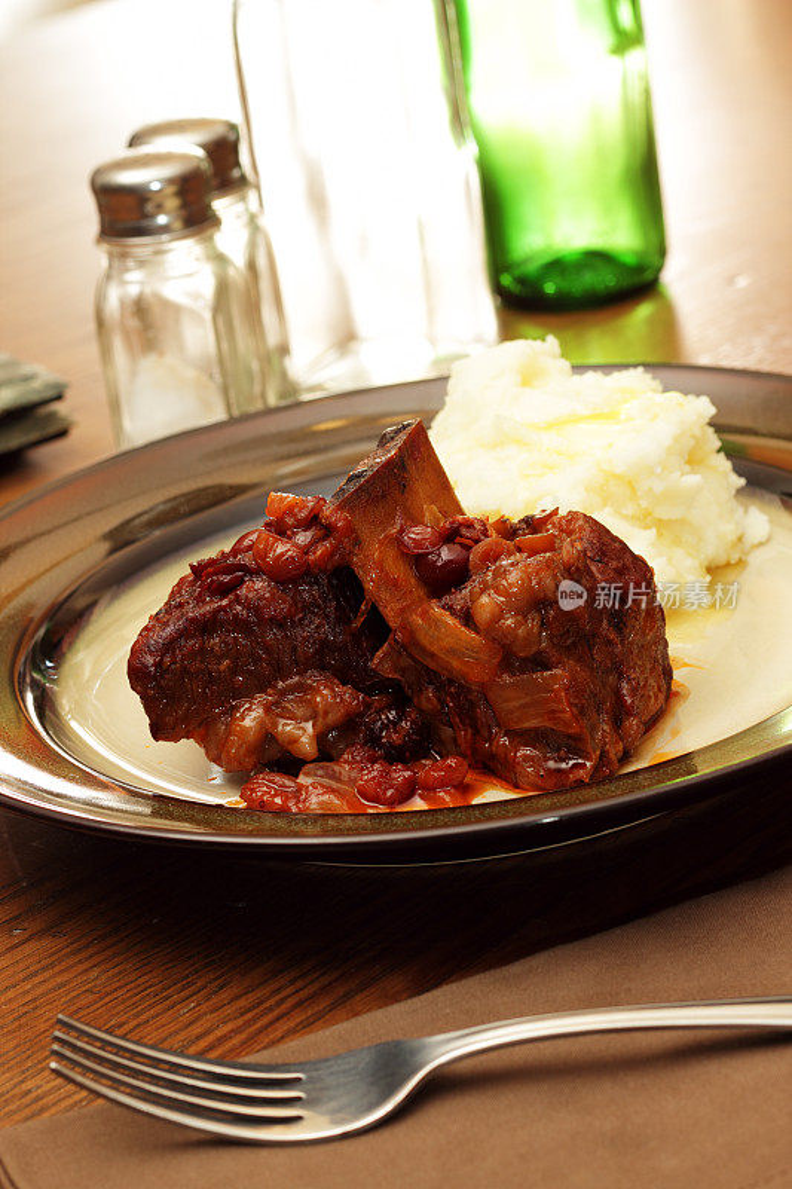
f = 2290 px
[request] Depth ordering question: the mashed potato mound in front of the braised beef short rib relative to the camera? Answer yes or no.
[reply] no
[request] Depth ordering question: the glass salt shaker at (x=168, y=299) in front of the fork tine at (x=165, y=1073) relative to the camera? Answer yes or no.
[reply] no
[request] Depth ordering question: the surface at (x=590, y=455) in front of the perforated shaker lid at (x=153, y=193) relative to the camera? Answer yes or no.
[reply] yes
